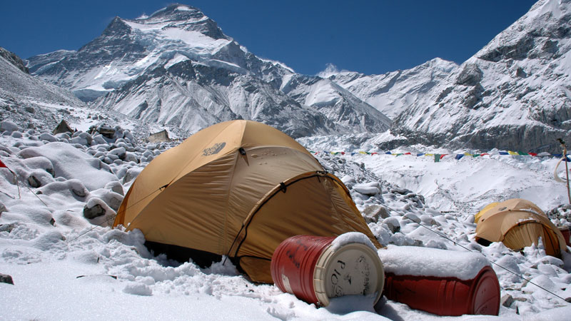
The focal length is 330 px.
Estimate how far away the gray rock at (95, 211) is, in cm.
516.0
